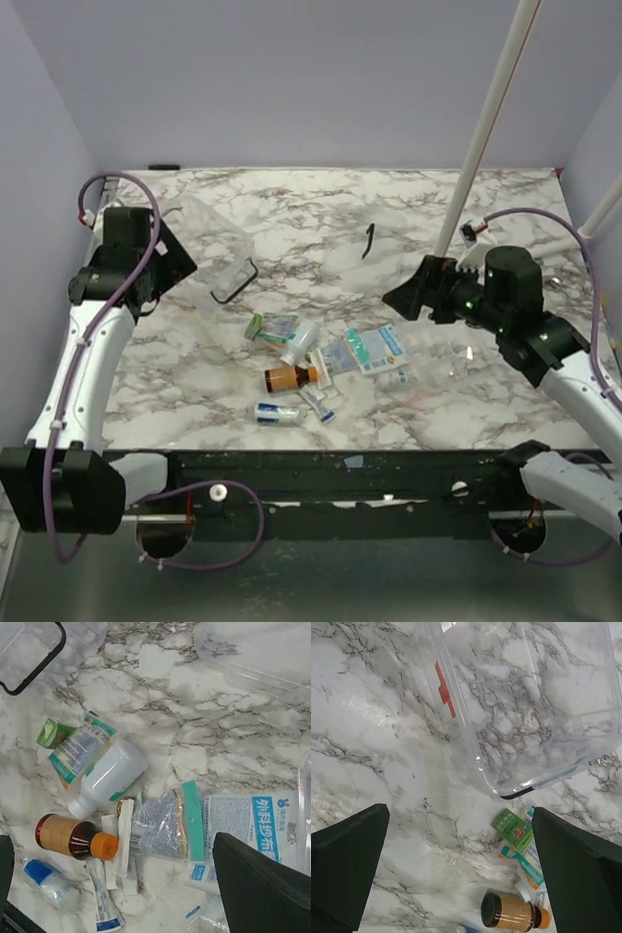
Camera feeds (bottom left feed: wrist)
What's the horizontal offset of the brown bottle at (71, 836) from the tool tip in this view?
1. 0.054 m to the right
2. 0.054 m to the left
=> 2.
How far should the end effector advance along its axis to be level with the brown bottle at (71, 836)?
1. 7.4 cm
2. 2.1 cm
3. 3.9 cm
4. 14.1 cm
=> 4.
